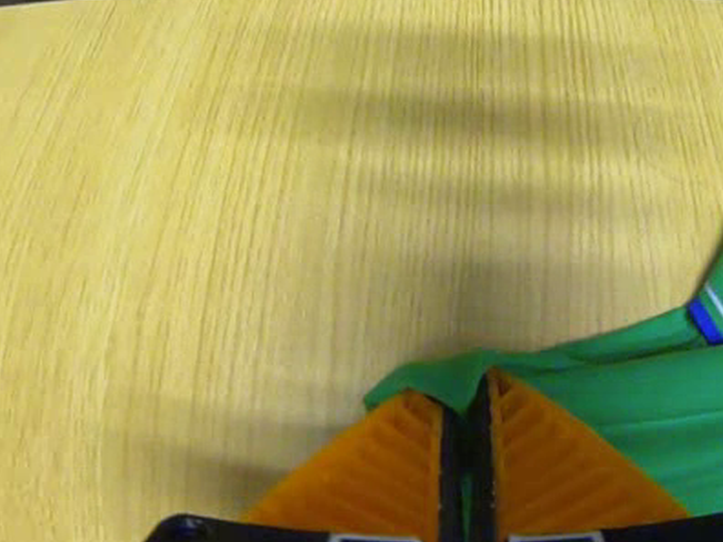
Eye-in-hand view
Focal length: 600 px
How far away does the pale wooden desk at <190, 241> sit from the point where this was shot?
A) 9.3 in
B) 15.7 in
A) 9.3 in
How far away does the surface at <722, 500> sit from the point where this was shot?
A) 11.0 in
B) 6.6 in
B) 6.6 in
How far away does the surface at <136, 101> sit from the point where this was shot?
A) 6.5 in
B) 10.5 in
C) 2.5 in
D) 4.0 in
B) 10.5 in
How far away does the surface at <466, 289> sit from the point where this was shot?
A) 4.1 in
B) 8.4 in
B) 8.4 in
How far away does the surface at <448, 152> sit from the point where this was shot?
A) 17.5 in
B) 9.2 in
B) 9.2 in
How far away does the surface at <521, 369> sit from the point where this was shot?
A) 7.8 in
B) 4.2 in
A) 7.8 in
